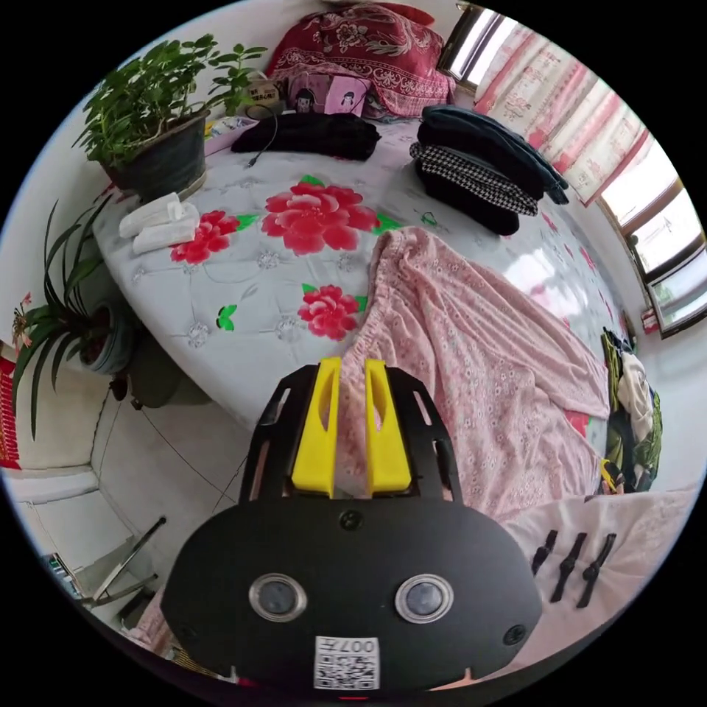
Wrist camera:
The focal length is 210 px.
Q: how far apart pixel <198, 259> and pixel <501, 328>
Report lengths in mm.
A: 569 millimeters
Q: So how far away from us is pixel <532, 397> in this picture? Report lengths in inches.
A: 12.9 inches
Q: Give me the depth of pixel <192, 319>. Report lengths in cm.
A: 24.3 centimeters
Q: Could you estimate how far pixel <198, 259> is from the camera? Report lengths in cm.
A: 26.8 centimeters
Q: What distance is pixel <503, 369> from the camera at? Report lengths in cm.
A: 31.8 centimeters
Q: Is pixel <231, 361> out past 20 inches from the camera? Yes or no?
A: no
